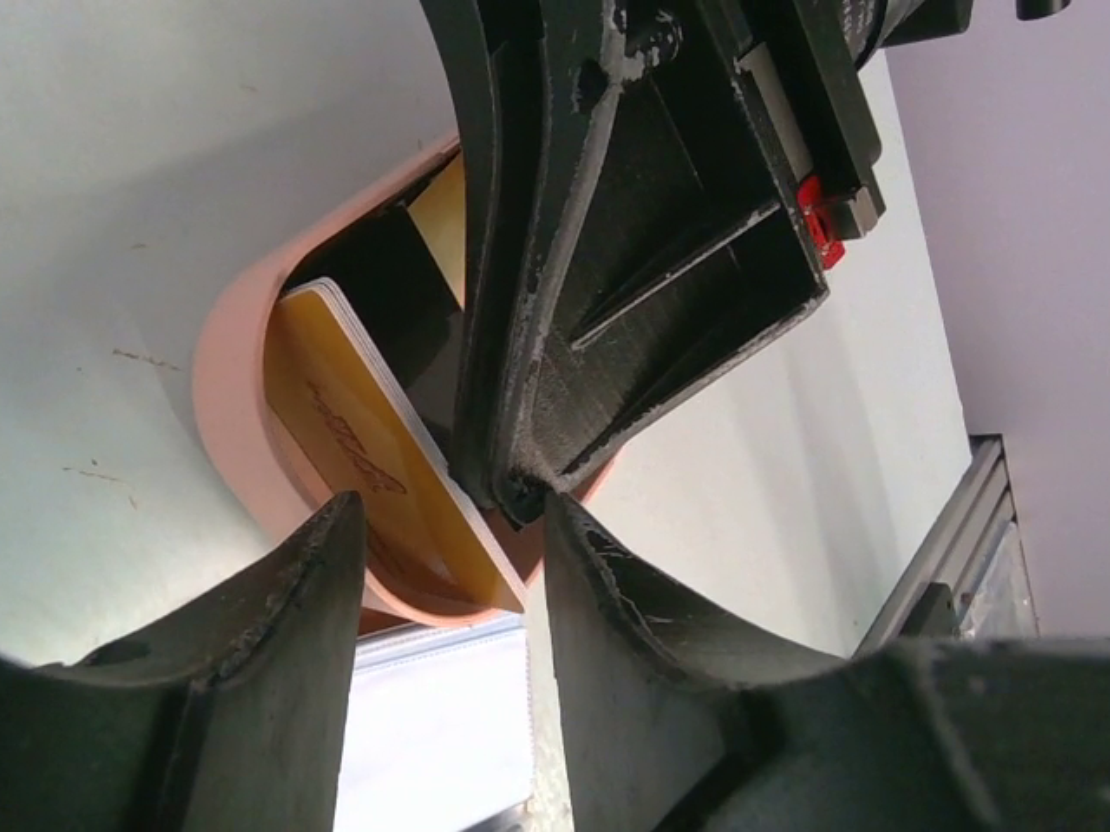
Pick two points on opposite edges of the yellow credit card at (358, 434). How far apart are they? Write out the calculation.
True size ≈ 7.6 cm
Opposite edges: (277, 303), (461, 599)
Size in the image = √((461 − 277)² + (599 − 303)²) = 349 px
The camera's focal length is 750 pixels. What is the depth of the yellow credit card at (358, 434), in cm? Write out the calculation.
Distance = focal length × true size ÷ size in the image = 750 × 7.6 ÷ 349 = 16.3 cm
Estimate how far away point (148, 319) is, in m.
0.176
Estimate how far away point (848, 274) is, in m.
0.453
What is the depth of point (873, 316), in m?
0.472
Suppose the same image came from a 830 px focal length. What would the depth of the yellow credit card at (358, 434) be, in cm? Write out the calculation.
Distance = focal length × true size ÷ size in the image = 830 × 7.6 ÷ 349 = 18.1 cm
